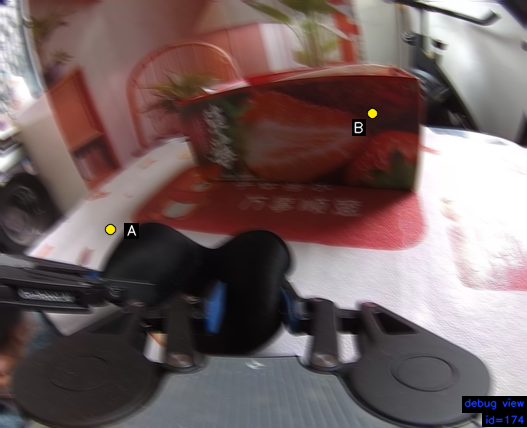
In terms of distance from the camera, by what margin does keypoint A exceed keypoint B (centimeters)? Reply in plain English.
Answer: It's 13.2 cm deeper.
